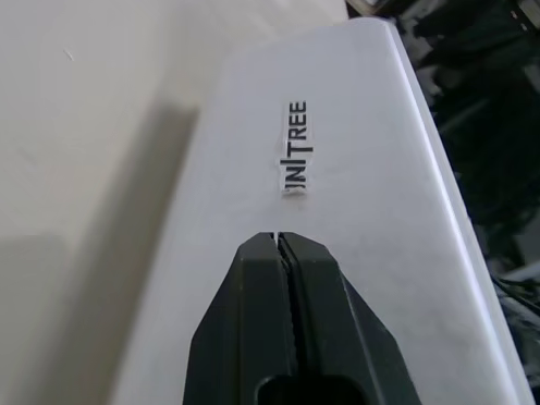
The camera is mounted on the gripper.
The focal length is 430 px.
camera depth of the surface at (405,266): 0.103 meters
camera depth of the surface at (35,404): 0.101 meters
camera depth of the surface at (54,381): 0.105 meters
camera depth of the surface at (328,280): 0.072 meters
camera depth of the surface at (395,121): 0.145 meters
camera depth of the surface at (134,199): 0.155 meters
